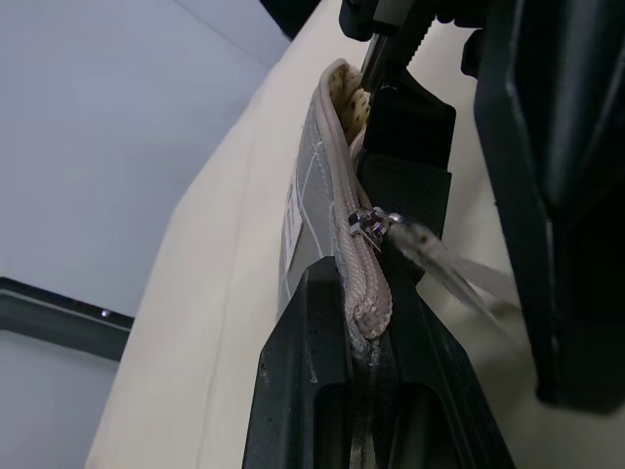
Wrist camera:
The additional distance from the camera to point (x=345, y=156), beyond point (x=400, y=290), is 0.05 m.
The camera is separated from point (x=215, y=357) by 0.34 m.
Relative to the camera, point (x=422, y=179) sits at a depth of 0.12 m.
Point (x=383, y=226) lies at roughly 0.08 m from the camera.
